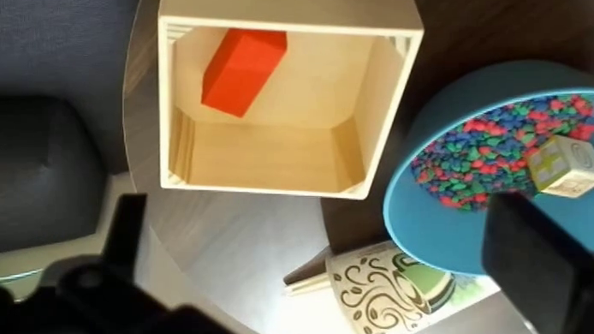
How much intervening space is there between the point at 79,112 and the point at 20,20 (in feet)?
0.788

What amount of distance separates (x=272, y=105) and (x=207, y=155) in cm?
5.6

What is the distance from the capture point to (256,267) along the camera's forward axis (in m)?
0.574

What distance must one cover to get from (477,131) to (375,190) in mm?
96

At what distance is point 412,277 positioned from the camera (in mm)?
494

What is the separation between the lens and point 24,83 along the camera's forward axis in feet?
3.833

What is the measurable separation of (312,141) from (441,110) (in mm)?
88

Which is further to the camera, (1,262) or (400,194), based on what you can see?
(1,262)

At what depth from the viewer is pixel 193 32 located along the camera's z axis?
37.7cm

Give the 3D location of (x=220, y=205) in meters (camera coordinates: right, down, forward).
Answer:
(-0.062, 0.031, 0.505)

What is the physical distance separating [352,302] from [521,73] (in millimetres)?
214

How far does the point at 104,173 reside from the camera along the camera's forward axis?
1.394 metres

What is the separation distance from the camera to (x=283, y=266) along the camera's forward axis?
57.3 cm

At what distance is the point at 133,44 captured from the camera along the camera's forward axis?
382mm

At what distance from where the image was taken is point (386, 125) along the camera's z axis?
364 millimetres

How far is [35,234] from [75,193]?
13.9 cm

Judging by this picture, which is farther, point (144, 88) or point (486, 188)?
point (486, 188)

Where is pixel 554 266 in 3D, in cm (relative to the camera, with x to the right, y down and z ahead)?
(5.2, 2.0, 14.0)

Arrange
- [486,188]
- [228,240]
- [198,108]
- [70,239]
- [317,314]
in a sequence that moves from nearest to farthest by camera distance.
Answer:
[198,108] → [486,188] → [228,240] → [317,314] → [70,239]

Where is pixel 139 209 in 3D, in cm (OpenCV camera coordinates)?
(-3.7, 1.0, 14.3)

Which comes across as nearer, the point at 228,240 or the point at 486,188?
the point at 486,188

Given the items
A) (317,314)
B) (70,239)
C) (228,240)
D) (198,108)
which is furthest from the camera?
(70,239)

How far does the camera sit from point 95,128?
127.8 cm
